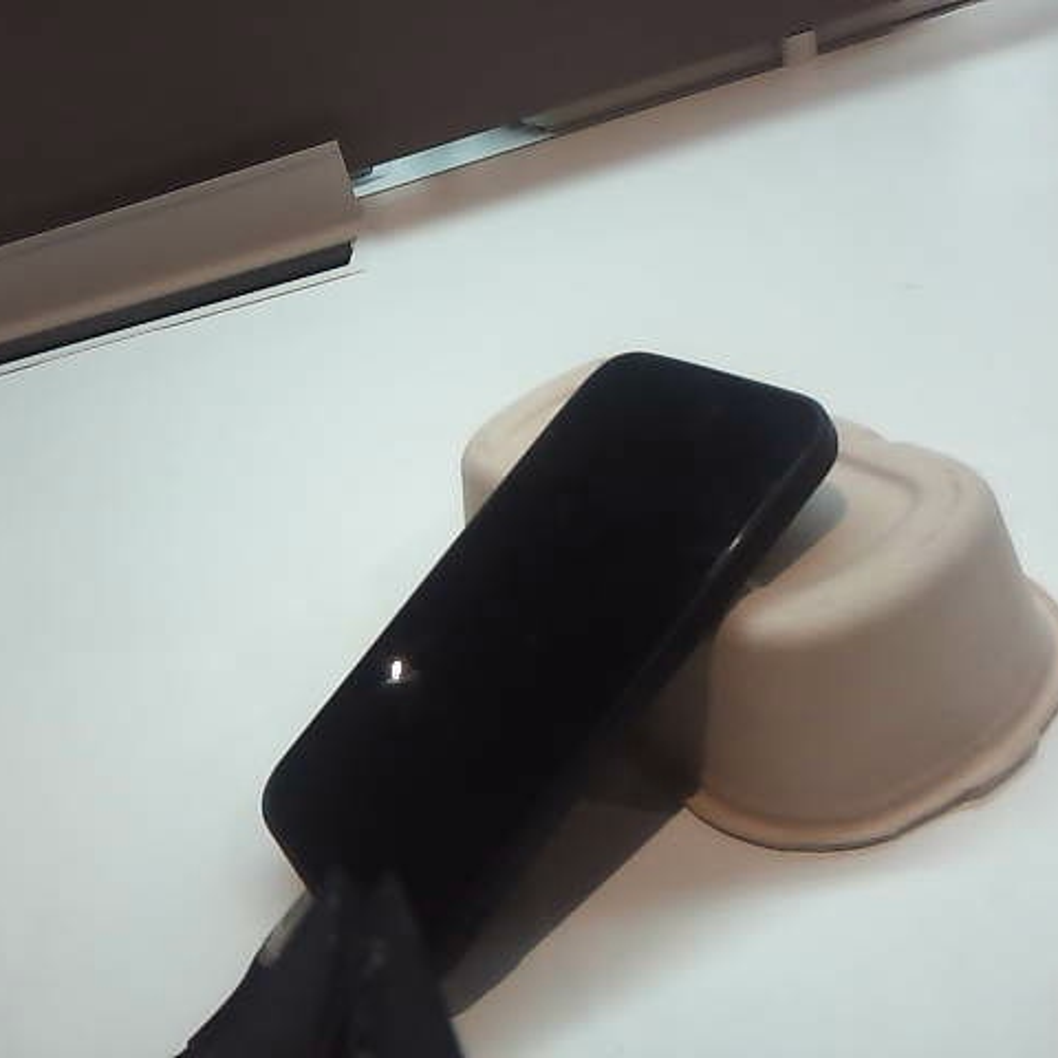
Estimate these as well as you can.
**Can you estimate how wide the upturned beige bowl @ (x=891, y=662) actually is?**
roughly 7.4 centimeters

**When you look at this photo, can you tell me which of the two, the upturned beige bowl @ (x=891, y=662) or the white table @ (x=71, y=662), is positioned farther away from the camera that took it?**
the white table

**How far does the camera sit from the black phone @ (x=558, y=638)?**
roughly 23.2 centimeters

